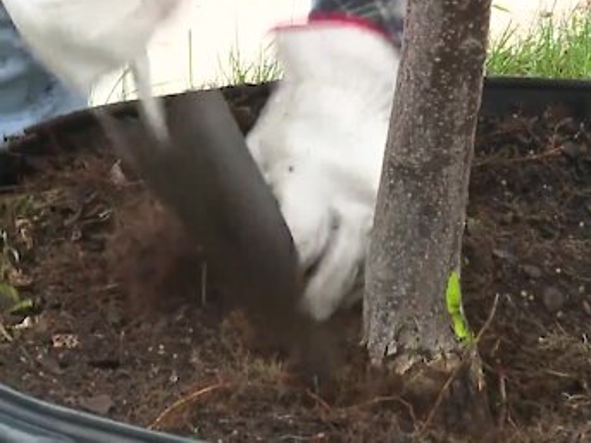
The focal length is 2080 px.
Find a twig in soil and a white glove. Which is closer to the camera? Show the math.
Twig in soil: pixel (457, 369), depth ≈ 120.4 cm
White glove: pixel (328, 149), depth ≈ 133.0 cm
Depths: 120.4 < 133.0
Closer to the camera: twig in soil
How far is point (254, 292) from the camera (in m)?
1.254
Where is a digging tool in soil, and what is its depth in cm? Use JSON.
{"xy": [228, 216], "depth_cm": 124.2}
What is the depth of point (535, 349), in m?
1.269
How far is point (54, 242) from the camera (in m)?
1.346
